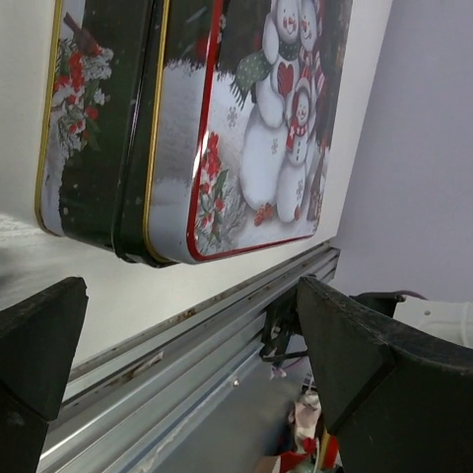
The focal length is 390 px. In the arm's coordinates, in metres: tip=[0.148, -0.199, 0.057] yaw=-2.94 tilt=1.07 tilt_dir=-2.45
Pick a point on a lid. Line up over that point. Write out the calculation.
Lid: at (247, 105)
Spot straight below the gripper: (89, 249)
Error right in the image ~ 0.028 m
Error up in the image ~ 0.064 m
Image right, in the arm's axes = (cos(yaw), sin(yaw)) = (cos(-2.94), sin(-2.94)) = (-0.980, -0.200)
Image up, in the arm's axes = (-sin(yaw), cos(yaw)) = (0.200, -0.980)
Move = error right * image right + error up * image up = 0.028 * (-0.980, -0.200) + 0.064 * (0.200, -0.980) = (-0.015, -0.068) m
Target = tip + move = (0.148, -0.199) + (-0.015, -0.068) = (0.133, -0.267) m
Distance to move = sqrt((-0.015)**2 + (-0.068)**2) = 0.070 m
Already lined up (within 0.02 m)? 0.070 >= 0.02, so no
